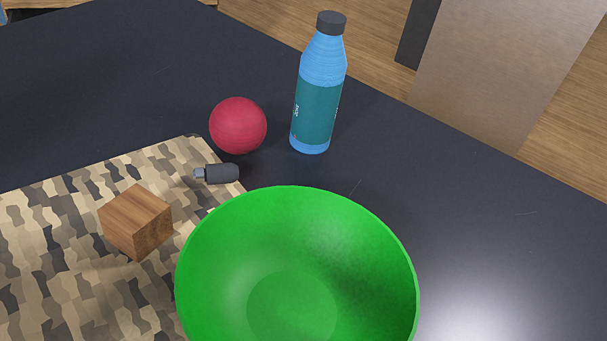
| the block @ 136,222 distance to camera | 0.377 m |
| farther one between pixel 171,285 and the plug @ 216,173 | the plug @ 216,173 |
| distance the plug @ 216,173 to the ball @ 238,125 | 0.057 m |
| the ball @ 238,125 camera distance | 0.473 m |
